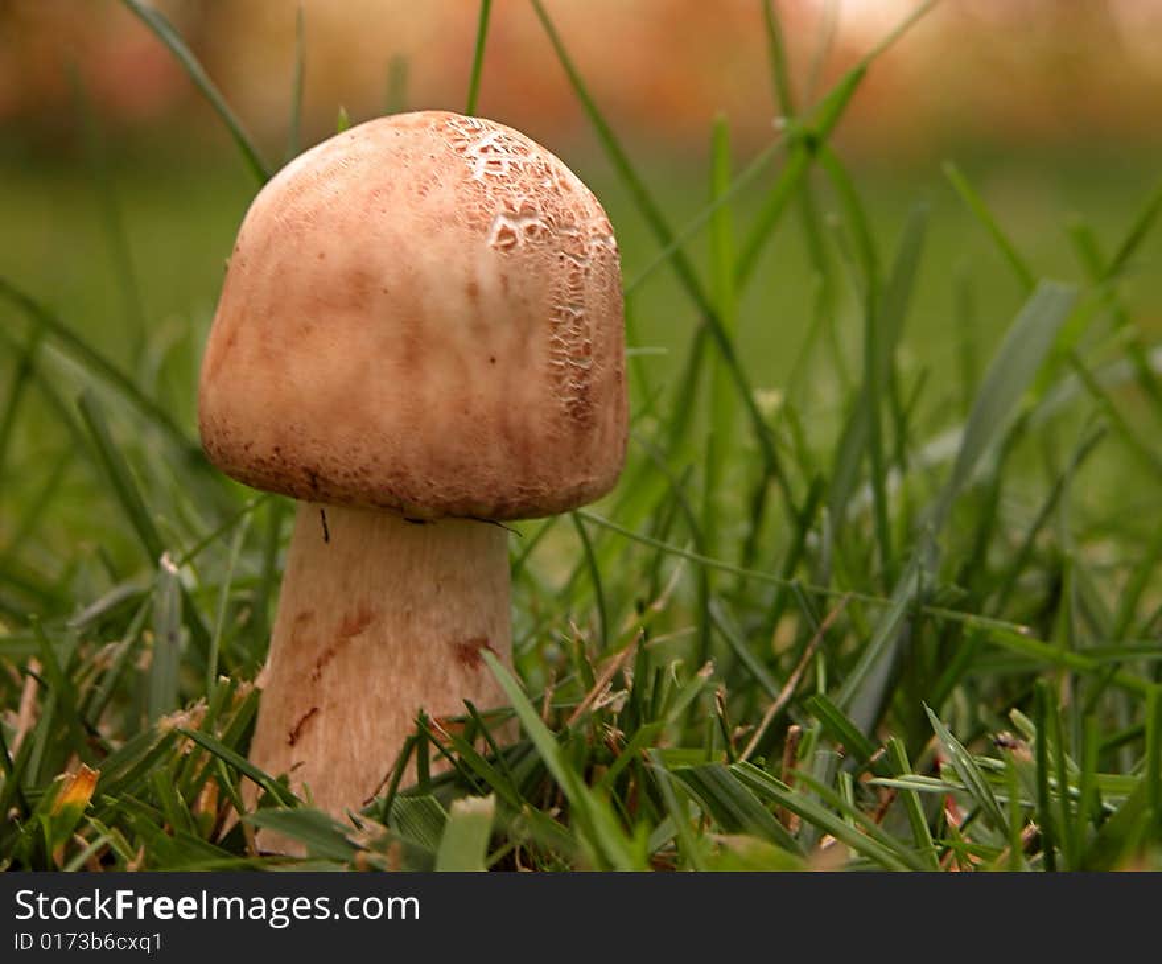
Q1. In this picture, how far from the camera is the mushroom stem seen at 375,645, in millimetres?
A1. 303 mm

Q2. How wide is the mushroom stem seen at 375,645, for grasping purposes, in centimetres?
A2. 3.5 cm

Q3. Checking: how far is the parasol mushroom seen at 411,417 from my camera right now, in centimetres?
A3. 27.5 cm

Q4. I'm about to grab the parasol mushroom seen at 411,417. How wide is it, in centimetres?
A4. 5.8 cm

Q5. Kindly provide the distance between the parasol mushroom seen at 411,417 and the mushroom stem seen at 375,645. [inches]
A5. 1.7 in

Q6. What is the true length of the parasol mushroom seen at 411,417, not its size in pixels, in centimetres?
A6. 9.7 cm

